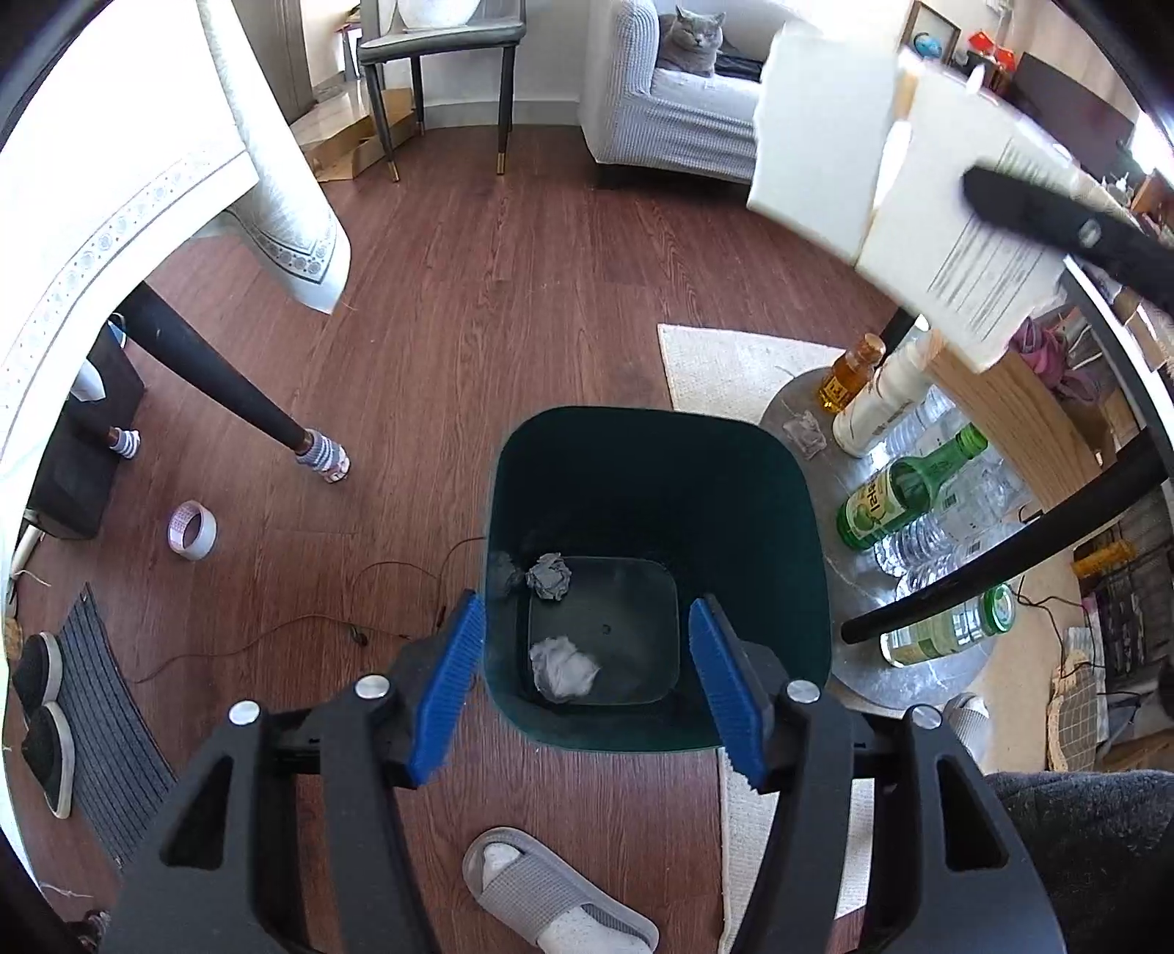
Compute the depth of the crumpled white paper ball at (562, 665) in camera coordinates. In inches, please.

About 18.6 inches from the camera.

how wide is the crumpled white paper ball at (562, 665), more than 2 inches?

yes

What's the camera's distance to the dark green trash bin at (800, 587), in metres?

About 0.290 metres.

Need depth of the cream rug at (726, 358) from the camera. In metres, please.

Looks like 0.722 metres.

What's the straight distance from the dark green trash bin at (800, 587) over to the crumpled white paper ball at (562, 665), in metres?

About 0.284 metres.

